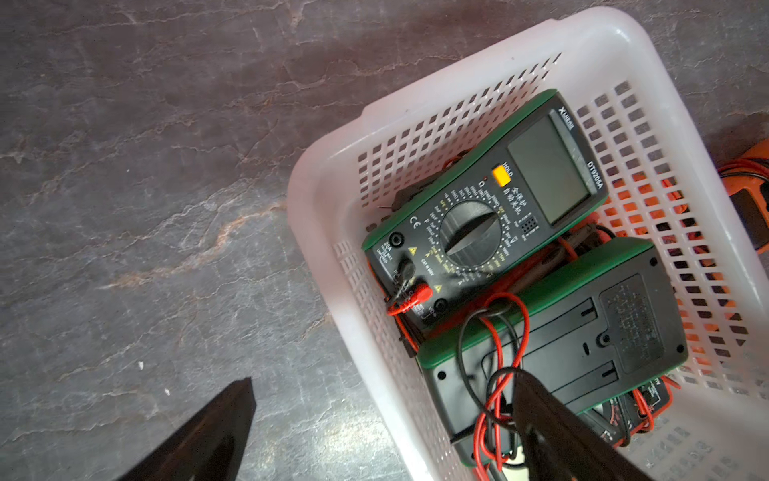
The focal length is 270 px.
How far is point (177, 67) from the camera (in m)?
0.235
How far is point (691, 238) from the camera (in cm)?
20.3
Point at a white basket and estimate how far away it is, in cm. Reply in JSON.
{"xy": [588, 54], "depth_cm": 19.2}
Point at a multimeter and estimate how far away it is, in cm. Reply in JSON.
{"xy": [524, 186], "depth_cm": 18.4}
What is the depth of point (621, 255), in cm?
17.1
